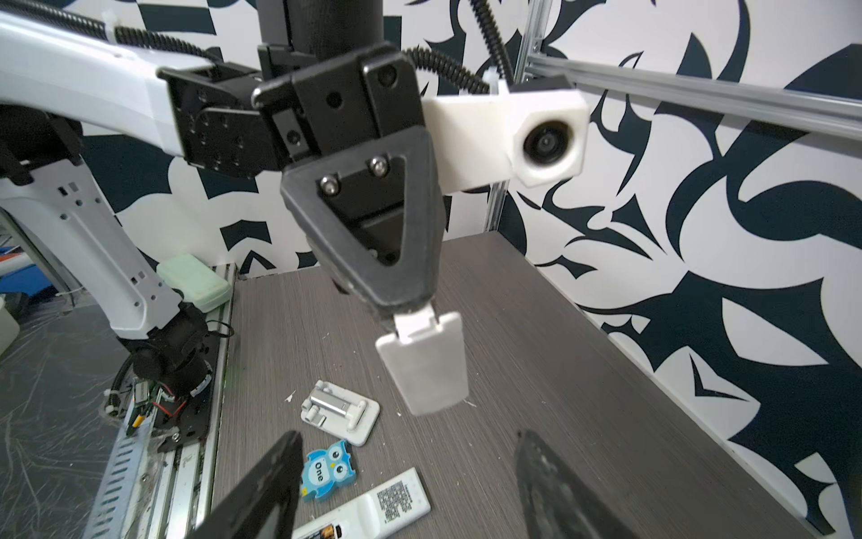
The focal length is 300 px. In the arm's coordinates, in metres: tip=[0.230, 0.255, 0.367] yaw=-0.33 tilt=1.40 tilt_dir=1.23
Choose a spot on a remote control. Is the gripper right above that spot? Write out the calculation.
Remote control: pixel (377, 509)
Where the gripper would land: below the image
Offset right in the image ≈ -0.021 m
Offset up in the image ≈ 0.090 m
Image right, in the arm's axes = (cos(yaw), sin(yaw)) = (cos(-0.33), sin(-0.33)) = (0.946, -0.324)
Image up, in the arm's axes = (-sin(yaw), cos(yaw)) = (0.324, 0.946)
Move = offset right · image right + offset up · image up = -0.021 · (0.946, -0.324) + 0.090 · (0.324, 0.946) = (0.009, 0.092) m
New position = tip + move = (0.230, 0.255) + (0.009, 0.092) = (0.239, 0.347) m
Distance to move = √(0.009² + 0.092²) = 0.092 m
Lined up (within 0.02 m)? 0.092 ≥ 0.02, so no
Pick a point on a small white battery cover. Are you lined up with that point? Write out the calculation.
Small white battery cover: pixel (427, 368)
Where the gripper would land: below the image
Offset right in the image ≈ 0.005 m
Offset up in the image ≈ 0.011 m
Image right, in the arm's axes = (cos(yaw), sin(yaw)) = (cos(-0.33), sin(-0.33)) = (0.946, -0.324)
Image up, in the arm's axes = (-sin(yaw), cos(yaw)) = (0.324, 0.946)
Move = offset right · image right + offset up · image up = 0.005 · (0.946, -0.324) + 0.011 · (0.324, 0.946) = (0.008, 0.009) m
New position = tip + move = (0.230, 0.255) + (0.008, 0.009) = (0.238, 0.264) m
Distance to move = √(0.008² + 0.009²) = 0.012 m
Lined up (within 0.02 m)? 0.012 < 0.02, so yes
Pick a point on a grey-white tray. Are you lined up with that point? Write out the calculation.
Grey-white tray: pixel (340, 413)
Where the gripper would land: below the image
Offset right in the image ≈ -0.086 m
Offset up in the image ≈ 0.201 m
Image right, in the arm's axes = (cos(yaw), sin(yaw)) = (cos(-0.33), sin(-0.33)) = (0.946, -0.324)
Image up, in the arm's axes = (-sin(yaw), cos(yaw)) = (0.324, 0.946)
Move = offset right · image right + offset up · image up = -0.086 · (0.946, -0.324) + 0.201 · (0.324, 0.946) = (-0.016, 0.218) m
New position = tip + move = (0.230, 0.255) + (-0.016, 0.218) = (0.214, 0.473) m
Distance to move = √((-0.016)² + 0.218²) = 0.219 m
Lined up (within 0.02 m)? 0.219 ≥ 0.02, so no
